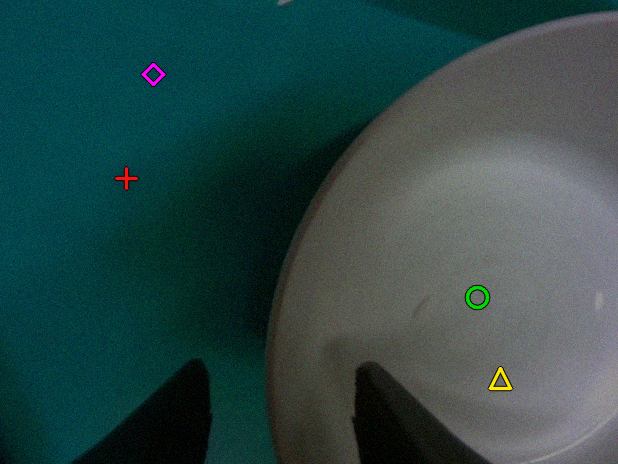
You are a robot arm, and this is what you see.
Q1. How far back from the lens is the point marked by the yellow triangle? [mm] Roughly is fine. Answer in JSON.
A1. {"value_mm": 119}

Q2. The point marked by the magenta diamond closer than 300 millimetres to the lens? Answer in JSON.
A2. {"value": true}

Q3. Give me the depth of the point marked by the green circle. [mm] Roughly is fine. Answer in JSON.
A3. {"value_mm": 117}

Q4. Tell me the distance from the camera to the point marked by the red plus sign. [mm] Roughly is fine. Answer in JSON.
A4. {"value_mm": 116}

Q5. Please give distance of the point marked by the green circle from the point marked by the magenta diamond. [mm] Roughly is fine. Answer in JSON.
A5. {"value_mm": 109}

